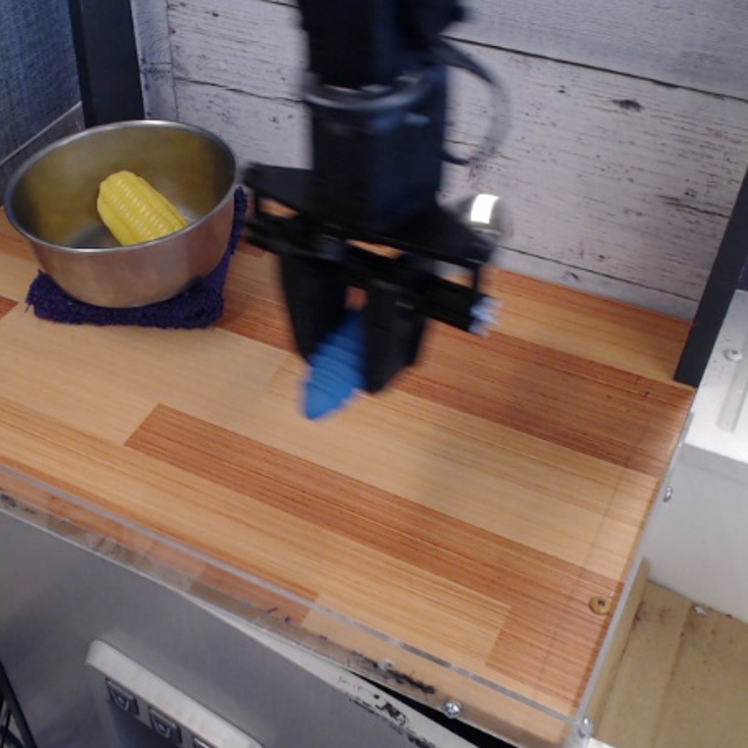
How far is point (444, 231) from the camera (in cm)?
32.8
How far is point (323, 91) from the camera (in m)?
0.308
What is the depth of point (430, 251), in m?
0.321
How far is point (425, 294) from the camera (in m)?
0.336
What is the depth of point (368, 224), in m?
0.329
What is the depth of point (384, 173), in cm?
32.0
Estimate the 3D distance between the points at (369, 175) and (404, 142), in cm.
1.7
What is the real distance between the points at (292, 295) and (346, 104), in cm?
8.5
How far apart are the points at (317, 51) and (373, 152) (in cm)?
3.5
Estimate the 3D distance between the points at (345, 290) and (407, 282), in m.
0.055
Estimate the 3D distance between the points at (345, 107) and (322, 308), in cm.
9.2
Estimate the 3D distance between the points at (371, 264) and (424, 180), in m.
0.033
